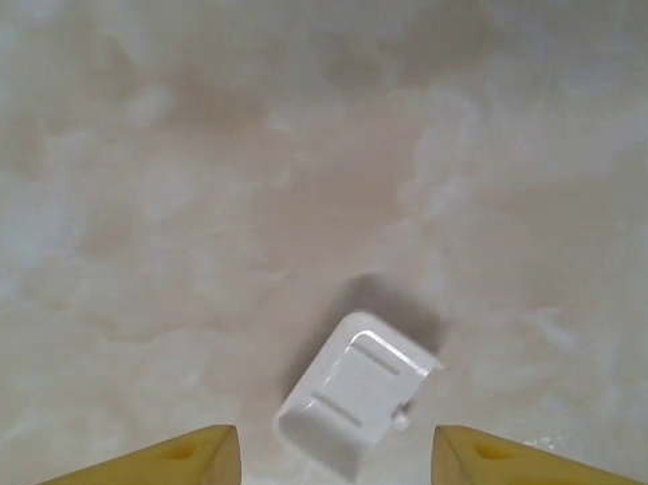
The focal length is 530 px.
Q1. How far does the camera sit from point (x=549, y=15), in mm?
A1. The camera is 172 millimetres from point (x=549, y=15).

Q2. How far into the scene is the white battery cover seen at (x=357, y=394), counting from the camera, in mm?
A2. 188 millimetres.

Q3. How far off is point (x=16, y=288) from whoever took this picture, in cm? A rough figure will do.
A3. Looks like 20 centimetres.

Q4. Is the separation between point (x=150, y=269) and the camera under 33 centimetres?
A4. Yes.

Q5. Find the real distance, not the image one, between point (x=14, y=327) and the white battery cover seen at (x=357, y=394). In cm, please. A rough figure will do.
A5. Roughly 13 centimetres in a straight line.

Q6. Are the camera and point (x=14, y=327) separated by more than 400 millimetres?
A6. No.

